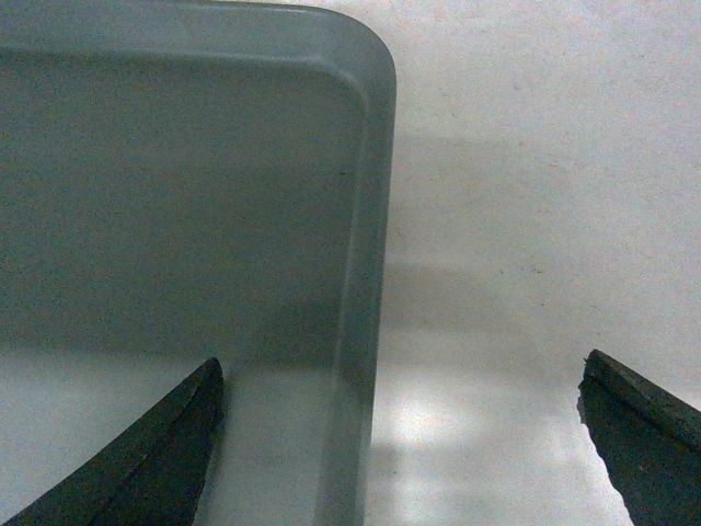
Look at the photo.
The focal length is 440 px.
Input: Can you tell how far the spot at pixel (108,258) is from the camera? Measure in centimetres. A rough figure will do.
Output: 12
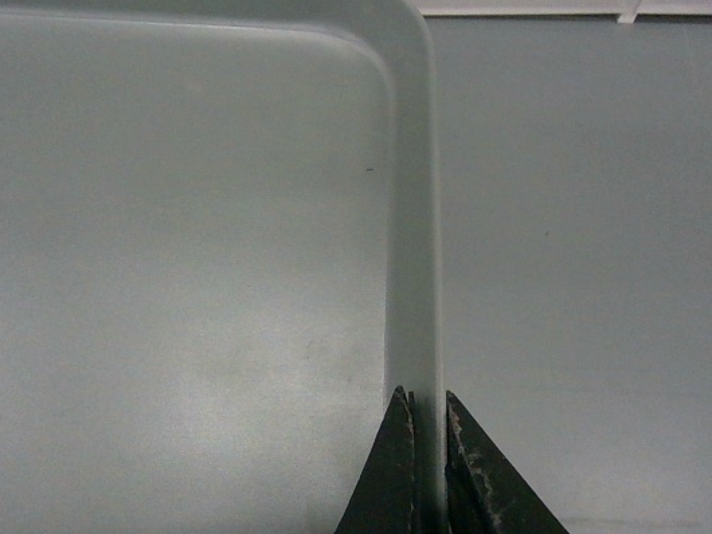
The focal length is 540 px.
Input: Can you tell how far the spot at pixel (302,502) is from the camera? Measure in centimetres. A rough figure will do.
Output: 10
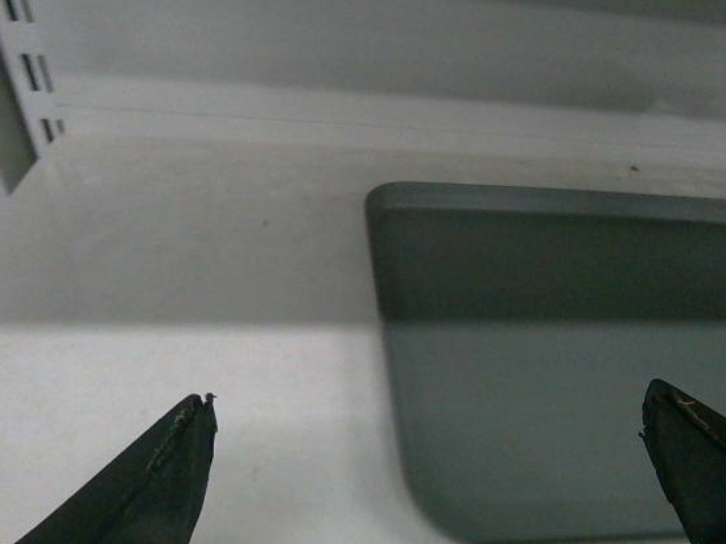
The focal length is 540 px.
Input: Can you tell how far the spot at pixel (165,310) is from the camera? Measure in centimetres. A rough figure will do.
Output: 29
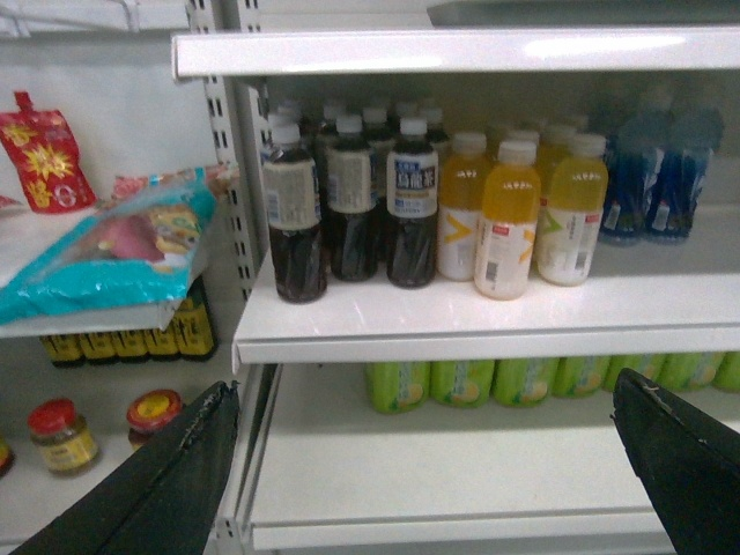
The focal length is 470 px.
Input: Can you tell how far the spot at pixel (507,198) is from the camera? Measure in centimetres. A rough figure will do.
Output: 53
